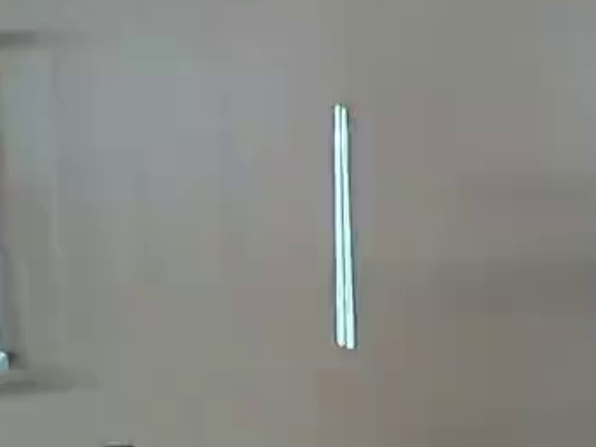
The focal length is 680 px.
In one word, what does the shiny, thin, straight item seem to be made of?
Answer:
Metal
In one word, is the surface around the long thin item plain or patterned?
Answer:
Plain
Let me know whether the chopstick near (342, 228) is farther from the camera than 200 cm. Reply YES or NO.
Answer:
NO
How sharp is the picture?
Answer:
The picture is blurry and low in detail, with visible compression blocks.
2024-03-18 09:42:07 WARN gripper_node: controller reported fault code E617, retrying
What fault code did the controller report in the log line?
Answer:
The controller reported fault code E617.
